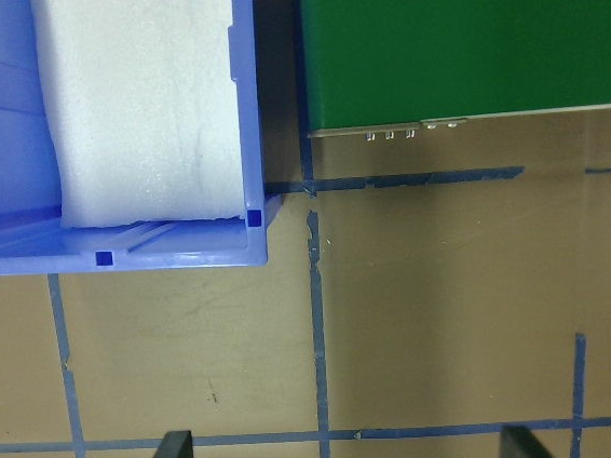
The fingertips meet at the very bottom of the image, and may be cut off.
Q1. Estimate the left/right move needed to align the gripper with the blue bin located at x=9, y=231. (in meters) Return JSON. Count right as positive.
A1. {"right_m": -0.222}

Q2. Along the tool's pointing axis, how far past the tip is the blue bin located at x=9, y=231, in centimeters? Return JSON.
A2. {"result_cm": 20.0}

